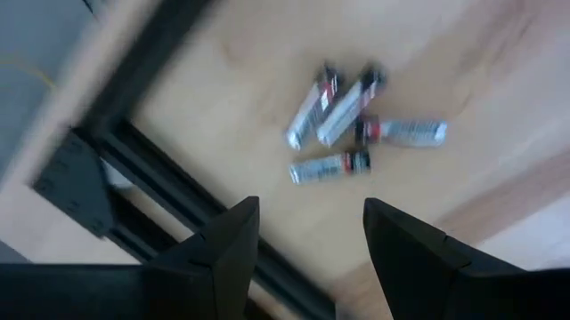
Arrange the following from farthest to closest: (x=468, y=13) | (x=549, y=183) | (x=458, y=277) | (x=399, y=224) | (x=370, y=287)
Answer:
(x=370, y=287)
(x=549, y=183)
(x=468, y=13)
(x=399, y=224)
(x=458, y=277)

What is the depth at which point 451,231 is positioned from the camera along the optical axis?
0.641 feet

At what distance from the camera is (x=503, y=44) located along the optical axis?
0.148 m

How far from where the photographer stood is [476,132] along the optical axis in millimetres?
167

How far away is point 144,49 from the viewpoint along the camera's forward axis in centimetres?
15.9

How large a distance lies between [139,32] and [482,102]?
19.3 cm

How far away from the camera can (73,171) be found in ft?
0.607

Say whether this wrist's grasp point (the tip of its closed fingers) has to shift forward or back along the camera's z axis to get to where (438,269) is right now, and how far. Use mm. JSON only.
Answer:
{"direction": "back", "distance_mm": 48}

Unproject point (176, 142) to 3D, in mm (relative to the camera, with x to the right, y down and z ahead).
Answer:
(-74, -14, 193)

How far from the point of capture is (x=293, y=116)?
0.177 metres

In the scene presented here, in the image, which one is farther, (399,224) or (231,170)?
(231,170)

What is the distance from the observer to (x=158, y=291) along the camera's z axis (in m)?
0.038

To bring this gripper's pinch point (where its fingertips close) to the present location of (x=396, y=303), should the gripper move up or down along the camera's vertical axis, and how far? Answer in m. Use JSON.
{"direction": "down", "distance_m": 0.021}

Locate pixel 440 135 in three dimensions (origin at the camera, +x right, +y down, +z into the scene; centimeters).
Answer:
(8.7, -1.6, 16.2)

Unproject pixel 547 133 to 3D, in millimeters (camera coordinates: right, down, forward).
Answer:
(149, -17, 163)

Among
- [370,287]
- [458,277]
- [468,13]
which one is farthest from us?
[370,287]

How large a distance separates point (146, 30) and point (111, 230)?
137mm

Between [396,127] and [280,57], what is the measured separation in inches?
3.06

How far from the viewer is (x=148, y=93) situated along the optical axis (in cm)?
18.2

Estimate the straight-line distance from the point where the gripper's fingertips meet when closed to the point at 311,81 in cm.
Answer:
8.8

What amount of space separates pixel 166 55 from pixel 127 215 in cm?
11.6

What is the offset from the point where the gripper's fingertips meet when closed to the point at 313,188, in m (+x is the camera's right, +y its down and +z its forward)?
(0.007, -0.002, 0.086)

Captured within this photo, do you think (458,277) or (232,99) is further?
(232,99)

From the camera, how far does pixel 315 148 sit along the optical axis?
0.183 m

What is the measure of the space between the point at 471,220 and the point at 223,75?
185 millimetres

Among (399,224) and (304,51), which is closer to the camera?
(399,224)

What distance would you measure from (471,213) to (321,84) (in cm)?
13.1
